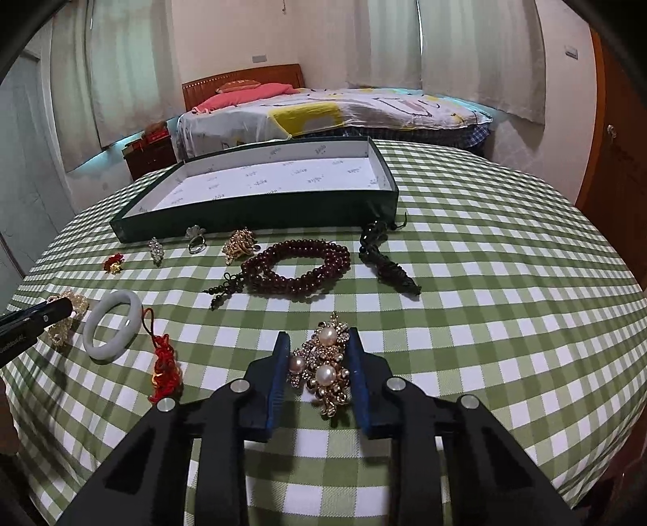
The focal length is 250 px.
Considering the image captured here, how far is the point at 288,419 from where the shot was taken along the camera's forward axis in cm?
10.4

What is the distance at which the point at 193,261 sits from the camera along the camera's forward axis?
201 millimetres

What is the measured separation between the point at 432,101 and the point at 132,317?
154.9cm

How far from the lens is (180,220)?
220 millimetres

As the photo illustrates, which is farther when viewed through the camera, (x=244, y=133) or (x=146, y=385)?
(x=244, y=133)

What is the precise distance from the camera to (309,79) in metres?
2.156

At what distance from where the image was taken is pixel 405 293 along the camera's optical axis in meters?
0.156

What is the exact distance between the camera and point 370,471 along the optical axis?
8.1 centimetres

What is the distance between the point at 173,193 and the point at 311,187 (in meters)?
0.234

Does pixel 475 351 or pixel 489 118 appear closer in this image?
pixel 475 351

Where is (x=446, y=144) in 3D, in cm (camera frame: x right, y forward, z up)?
(63.2, 94.8, 64.0)

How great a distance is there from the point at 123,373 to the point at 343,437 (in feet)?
0.485

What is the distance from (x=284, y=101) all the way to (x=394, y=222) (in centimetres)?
83.8

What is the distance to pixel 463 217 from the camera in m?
0.219

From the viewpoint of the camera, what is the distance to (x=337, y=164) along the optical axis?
33.5cm

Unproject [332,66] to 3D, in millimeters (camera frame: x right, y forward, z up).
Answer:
(168, 1814, 2124)

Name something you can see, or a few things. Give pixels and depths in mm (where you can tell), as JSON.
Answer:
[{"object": "gold brooch", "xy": [241, 245], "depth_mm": 196}, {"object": "ring", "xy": [197, 242]}, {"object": "black bead strand", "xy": [384, 259]}]
